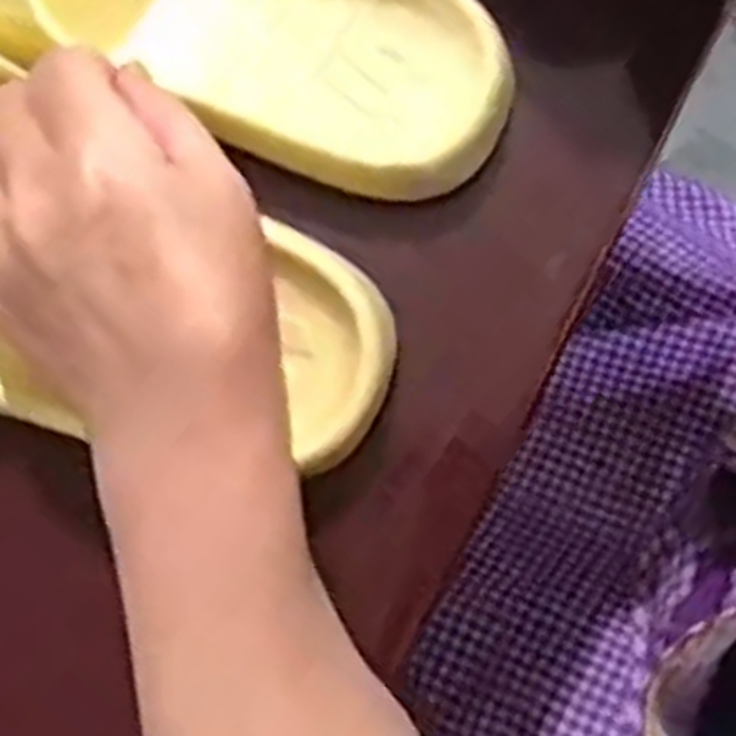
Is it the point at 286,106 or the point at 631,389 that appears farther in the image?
the point at 631,389

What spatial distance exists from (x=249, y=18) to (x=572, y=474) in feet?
1.088

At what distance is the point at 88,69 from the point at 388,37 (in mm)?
115

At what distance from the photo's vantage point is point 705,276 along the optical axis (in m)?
0.627

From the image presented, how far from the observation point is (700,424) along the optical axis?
615 mm

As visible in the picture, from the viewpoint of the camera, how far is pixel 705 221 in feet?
2.164

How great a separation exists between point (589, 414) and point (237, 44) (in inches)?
12.66

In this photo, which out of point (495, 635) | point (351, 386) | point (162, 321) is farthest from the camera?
point (495, 635)

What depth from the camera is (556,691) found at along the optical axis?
1.953ft

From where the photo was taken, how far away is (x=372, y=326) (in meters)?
0.368

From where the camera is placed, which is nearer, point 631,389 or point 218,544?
point 218,544

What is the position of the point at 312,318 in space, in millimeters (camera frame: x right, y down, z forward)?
(-18, -16, 374)

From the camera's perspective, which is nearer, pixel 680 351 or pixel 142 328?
pixel 142 328

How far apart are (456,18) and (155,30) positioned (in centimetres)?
10.8

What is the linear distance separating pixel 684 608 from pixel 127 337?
31.6cm

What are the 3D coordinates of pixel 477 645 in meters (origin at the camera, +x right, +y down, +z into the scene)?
(0.057, 0.142, 0.613)

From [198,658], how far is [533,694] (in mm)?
313

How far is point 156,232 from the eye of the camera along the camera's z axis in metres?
0.311

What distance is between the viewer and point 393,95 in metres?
0.391

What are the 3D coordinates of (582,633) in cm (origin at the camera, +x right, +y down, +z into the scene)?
(11.0, 13.4, 60.3)

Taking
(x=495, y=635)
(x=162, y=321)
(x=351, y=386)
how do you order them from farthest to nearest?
(x=495, y=635) → (x=351, y=386) → (x=162, y=321)

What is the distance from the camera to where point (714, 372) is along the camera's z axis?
0.613 m

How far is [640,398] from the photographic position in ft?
2.056
